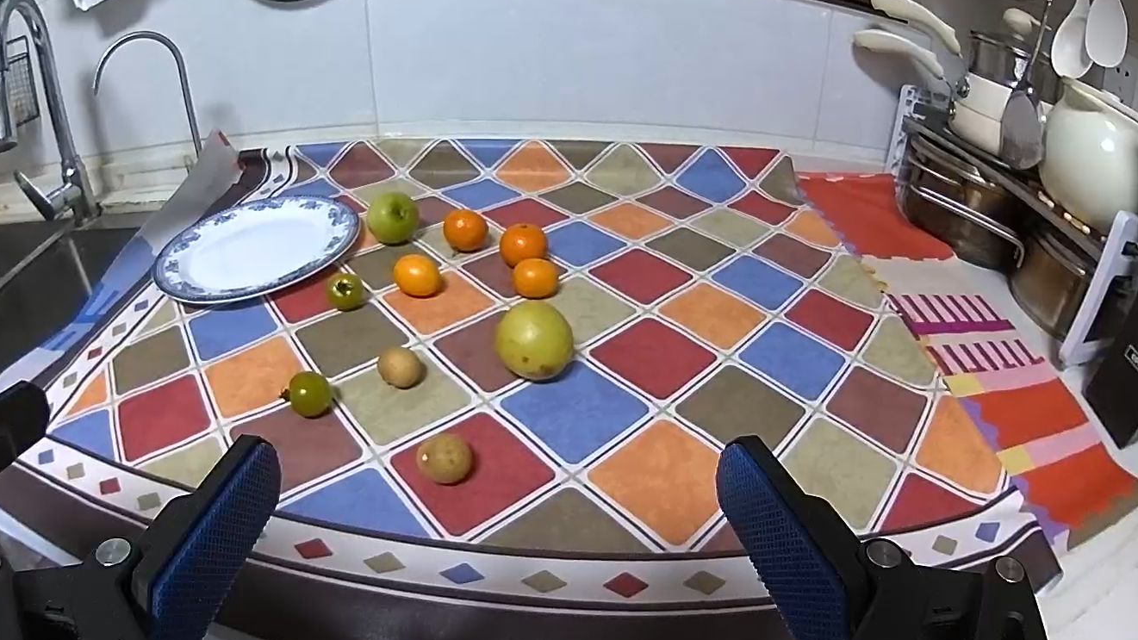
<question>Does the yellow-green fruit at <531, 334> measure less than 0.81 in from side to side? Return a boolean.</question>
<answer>false</answer>
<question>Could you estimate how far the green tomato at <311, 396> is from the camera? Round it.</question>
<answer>31 cm</answer>
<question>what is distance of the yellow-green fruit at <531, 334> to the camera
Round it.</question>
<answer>32 cm</answer>
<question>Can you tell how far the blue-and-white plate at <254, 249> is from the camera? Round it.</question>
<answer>50 cm</answer>
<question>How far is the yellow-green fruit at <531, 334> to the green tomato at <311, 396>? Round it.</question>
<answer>14 cm</answer>
